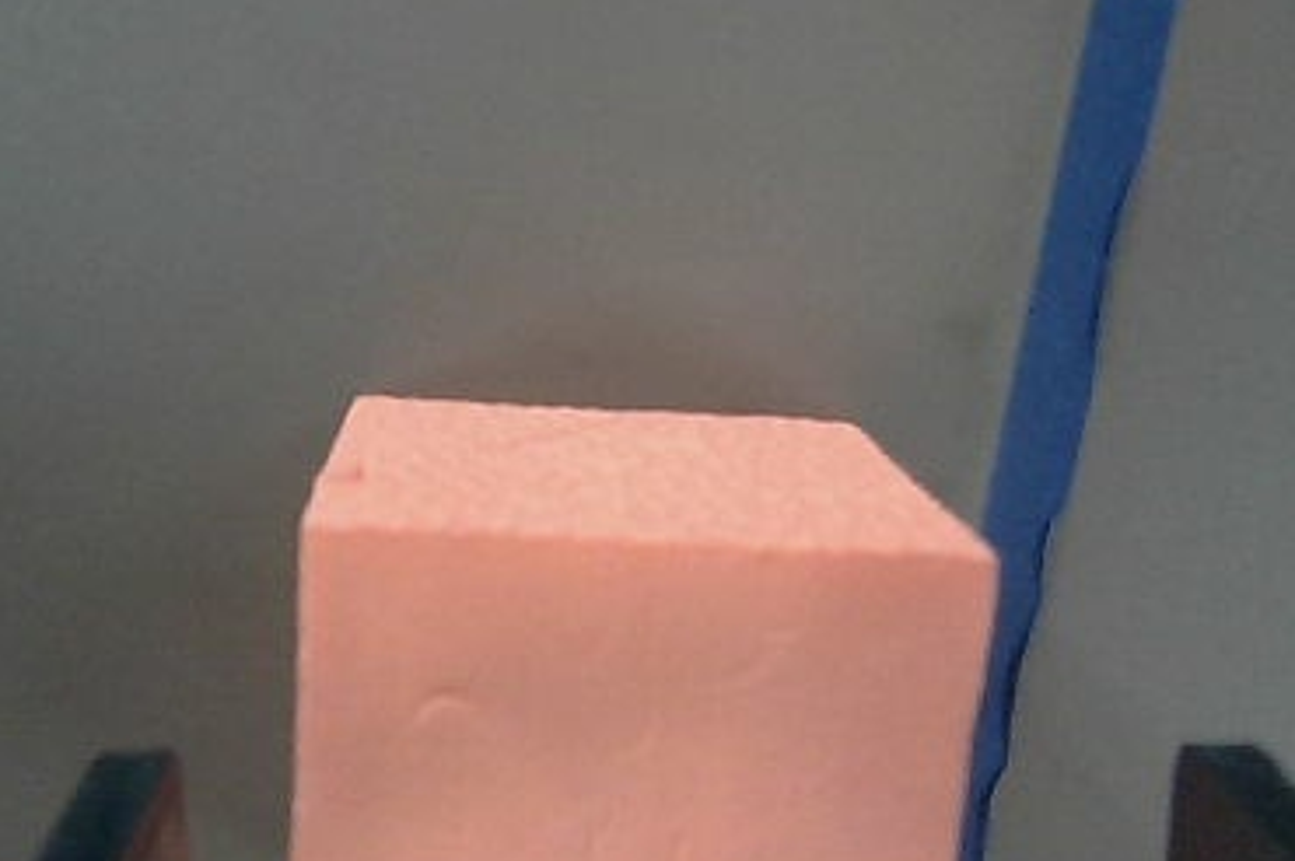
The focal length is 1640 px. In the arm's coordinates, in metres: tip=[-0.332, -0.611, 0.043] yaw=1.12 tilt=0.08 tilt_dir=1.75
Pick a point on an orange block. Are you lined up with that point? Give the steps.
Orange block: at (645, 666)
Going straight down, the gripper lands at: (671, 794)
Gap right in the picture ~ -0.004 m
Gap up in the picture ~ 0.019 m
Picture right, in the arm's axes = (cos(yaw), sin(yaw)) = (cos(1.12), sin(1.12)) = (0.436, 0.900)
Picture up, in the arm's axes = (-sin(yaw), cos(yaw)) = (-0.900, 0.436)
Move = gap right * picture right + gap up * picture up = -0.004 * (0.436, 0.900) + 0.019 * (-0.900, 0.436) = (-0.019, 0.005) m
New position = tip + move = (-0.332, -0.611) + (-0.019, 0.005) = (-0.351, -0.606) m
Distance to move = sqrt((-0.019)**2 + 0.005**2) = 0.01965 m
Lined up (within 0.02 m)? 0.01965 < 0.02, so yes
